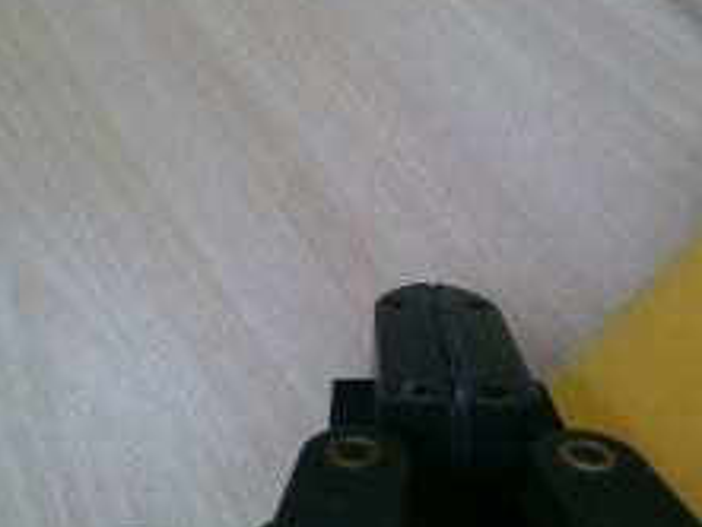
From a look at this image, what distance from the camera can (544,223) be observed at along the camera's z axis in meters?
0.138

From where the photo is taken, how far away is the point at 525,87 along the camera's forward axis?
14.8 cm

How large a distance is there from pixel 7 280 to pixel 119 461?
51 mm

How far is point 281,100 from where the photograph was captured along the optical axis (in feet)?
0.520

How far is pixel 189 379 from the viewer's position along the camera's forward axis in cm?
14.2

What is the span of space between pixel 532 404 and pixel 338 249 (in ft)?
0.249

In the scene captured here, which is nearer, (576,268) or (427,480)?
(427,480)

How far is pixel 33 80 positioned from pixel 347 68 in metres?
0.080

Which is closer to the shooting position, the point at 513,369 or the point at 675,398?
the point at 513,369

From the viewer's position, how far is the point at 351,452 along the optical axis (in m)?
0.073

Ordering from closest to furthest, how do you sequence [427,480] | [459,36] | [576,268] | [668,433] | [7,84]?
[427,480]
[668,433]
[576,268]
[459,36]
[7,84]

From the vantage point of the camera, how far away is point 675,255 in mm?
131

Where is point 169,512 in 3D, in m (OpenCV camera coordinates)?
(-0.035, 0.049, 0.134)

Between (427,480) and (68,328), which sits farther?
(68,328)

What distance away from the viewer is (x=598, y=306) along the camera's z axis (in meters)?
0.131

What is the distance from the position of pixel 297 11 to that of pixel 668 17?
3.25 inches

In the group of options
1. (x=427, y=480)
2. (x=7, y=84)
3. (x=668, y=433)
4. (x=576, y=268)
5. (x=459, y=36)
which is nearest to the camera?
(x=427, y=480)

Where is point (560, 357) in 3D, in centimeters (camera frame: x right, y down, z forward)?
(3.9, 1.7, 12.7)

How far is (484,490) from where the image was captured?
0.075 meters

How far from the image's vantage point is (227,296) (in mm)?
146

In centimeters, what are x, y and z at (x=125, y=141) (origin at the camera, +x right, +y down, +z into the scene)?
(-5.3, -2.8, 16.3)

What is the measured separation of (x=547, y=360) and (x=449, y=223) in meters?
0.034
